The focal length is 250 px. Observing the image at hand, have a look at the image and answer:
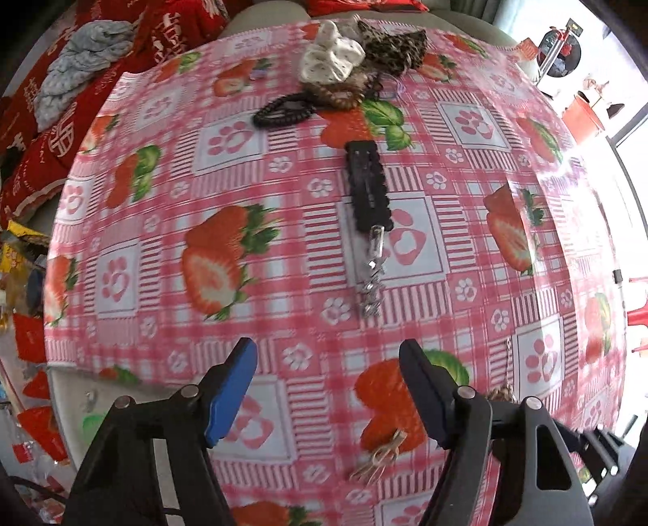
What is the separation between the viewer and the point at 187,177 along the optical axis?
0.195 metres

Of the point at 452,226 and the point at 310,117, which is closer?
the point at 452,226

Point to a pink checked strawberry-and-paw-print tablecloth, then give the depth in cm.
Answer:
(259,227), 18.1 cm

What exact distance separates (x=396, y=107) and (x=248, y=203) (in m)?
0.178

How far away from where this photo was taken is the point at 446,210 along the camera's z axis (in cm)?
18.1

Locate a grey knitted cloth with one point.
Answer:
[81, 49]

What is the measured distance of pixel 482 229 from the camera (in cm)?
17.6

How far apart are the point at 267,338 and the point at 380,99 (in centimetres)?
24.8

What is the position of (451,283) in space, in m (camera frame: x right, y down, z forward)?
(0.092, 0.005, 0.169)

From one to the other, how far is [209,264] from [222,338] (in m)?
0.058

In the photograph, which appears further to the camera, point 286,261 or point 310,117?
point 310,117

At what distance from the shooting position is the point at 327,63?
7.42 inches

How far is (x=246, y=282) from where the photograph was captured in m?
0.174

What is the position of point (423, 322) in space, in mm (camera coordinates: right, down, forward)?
(68, 32, 164)

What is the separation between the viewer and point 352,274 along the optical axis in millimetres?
173

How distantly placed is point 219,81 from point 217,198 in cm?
19.7

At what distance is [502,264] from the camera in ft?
0.557

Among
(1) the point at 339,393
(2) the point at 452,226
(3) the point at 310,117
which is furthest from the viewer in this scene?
(3) the point at 310,117

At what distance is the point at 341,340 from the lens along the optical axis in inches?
6.46
